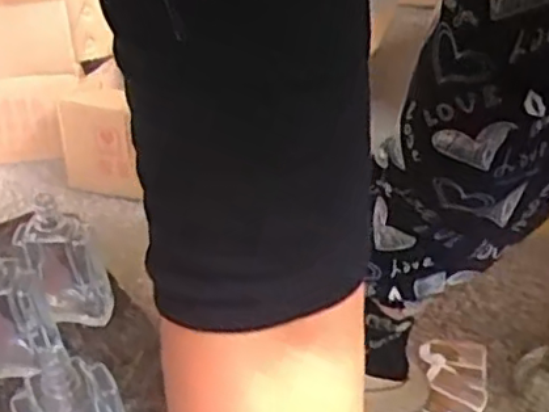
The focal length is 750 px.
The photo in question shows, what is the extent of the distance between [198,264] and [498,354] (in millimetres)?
839

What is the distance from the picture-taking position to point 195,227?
269mm

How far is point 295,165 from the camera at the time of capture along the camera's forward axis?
0.869 feet

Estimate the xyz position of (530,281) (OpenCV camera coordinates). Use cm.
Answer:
(39.3, 11.8, 119.5)

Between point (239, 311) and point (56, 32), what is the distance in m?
1.252

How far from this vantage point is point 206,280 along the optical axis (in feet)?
0.869

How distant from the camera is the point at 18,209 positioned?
139.4 centimetres

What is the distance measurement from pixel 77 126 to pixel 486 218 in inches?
31.47

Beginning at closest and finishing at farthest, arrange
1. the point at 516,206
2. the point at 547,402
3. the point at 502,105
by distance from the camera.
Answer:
the point at 502,105, the point at 516,206, the point at 547,402

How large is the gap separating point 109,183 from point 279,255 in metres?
1.128

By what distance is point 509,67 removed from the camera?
596 millimetres

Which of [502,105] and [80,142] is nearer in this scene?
[502,105]

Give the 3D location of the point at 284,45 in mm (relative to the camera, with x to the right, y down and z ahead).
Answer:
(3, -55, 262)

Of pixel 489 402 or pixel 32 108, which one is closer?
pixel 489 402

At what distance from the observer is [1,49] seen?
4.573ft

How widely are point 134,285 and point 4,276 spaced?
1.246 ft

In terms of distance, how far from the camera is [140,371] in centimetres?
84.9

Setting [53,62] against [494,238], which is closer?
[494,238]

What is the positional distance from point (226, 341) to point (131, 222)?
1.057 m

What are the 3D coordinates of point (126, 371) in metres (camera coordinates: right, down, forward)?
(-0.171, 0.191, 0.851)

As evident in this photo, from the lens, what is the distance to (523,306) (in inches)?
46.29

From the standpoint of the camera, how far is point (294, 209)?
0.264m

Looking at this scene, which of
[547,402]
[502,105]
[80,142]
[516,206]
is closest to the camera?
[502,105]
